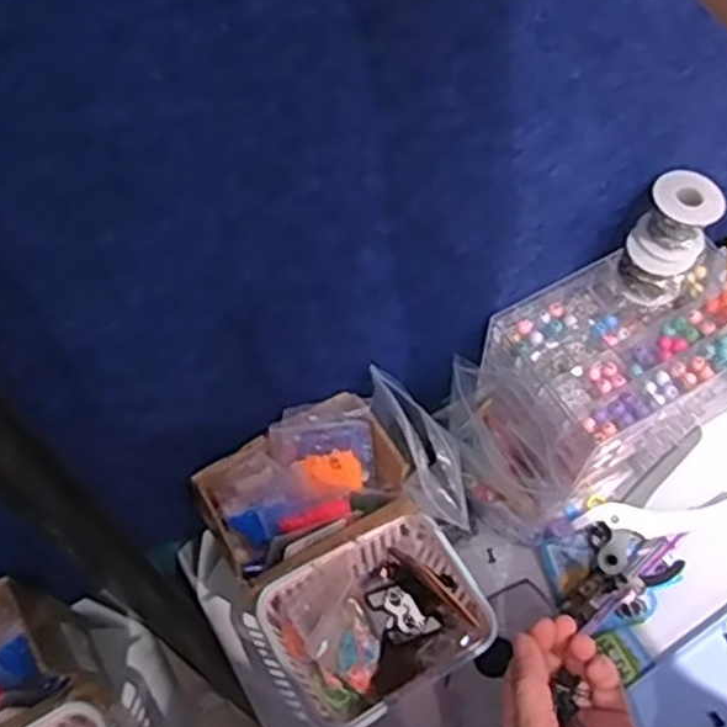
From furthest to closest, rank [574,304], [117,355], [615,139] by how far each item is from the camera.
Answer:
[574,304], [615,139], [117,355]

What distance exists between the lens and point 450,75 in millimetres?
458

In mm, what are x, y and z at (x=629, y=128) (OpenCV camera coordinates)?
(185, -163, 592)

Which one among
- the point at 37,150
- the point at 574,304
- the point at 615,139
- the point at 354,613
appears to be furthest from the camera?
the point at 574,304

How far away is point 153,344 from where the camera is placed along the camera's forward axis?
50.9cm

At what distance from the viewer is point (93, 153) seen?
378 millimetres

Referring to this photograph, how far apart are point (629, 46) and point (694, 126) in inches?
6.01

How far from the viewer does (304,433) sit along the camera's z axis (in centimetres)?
64.7

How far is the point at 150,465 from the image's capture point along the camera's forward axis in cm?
61.2

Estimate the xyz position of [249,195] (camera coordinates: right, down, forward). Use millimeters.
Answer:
(-59, -87, 450)

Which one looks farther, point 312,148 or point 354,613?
point 354,613

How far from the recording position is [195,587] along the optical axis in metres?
0.75

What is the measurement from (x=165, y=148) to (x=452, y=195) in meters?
0.21

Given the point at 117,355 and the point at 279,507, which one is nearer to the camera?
the point at 117,355

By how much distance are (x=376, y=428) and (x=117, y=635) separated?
0.29 m

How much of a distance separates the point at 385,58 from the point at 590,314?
1.227ft

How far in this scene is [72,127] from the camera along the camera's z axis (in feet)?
1.19

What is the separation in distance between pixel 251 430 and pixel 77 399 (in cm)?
16.0

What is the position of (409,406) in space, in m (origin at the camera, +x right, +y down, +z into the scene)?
(0.036, 0.033, 0.650)

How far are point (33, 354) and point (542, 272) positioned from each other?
40.3 centimetres

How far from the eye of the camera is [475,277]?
64.1cm

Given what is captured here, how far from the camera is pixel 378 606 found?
674mm

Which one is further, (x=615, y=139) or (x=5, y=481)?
(x=615, y=139)
